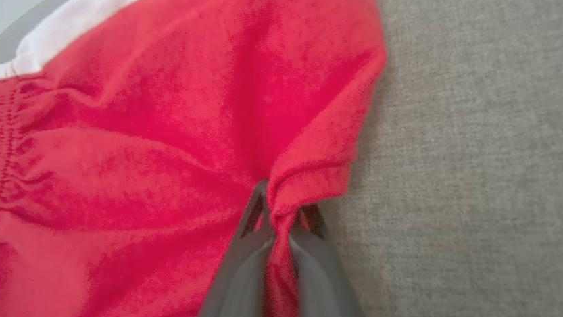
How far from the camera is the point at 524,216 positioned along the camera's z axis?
0.077 metres

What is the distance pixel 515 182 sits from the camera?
0.080 metres

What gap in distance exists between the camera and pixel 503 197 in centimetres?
8.0

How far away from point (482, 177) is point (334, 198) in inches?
1.62

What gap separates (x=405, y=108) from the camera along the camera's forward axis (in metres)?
0.101

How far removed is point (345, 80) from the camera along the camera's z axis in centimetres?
10.7

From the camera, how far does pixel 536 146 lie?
8.1cm

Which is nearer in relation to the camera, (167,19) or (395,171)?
(395,171)

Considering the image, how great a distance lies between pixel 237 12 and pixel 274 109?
3.4 centimetres

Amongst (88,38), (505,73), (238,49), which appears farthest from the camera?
(88,38)

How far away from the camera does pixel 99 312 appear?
0.114 metres

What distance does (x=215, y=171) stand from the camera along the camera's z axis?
0.114 metres

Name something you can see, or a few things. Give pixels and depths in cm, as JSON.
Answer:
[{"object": "shorts", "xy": [144, 168], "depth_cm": 12.2}]

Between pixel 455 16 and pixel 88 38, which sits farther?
pixel 88 38

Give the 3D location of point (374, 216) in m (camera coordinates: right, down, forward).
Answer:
(0.027, 0.017, 0.094)

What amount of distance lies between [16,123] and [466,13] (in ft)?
0.579

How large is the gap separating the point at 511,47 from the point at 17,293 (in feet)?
0.642

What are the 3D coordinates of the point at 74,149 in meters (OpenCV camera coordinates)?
(-0.080, -0.003, 0.131)
